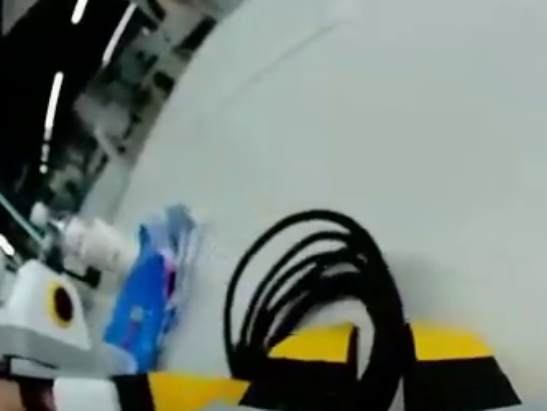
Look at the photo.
> Need depth of point (219, 155) from the camera. Report lengths in centimeters. Number only.
38.4
> Need depth of point (189, 92) from the camera. Report lengths in centimeters. Number only.
75.9
> Need depth of point (255, 216) from the camera. Report lengths in centimeters. Number only.
25.9
> Need depth of point (280, 78) from the camera. Report lengths in centimeters. Number only.
35.2
> Need depth of point (91, 140) from the camera. Report lengths in centimeters. Number only.
448.8
> Need depth of point (288, 224) from the camera. Report lengths in centimeters. Number only.
20.5
> What's the spatial distance between point (288, 224) and point (219, 155)? Report lengths in centimeters. Number only.
20.3
> What's the depth of point (307, 346) in this frame? Report lengths in centimeters. Number only.
9.3
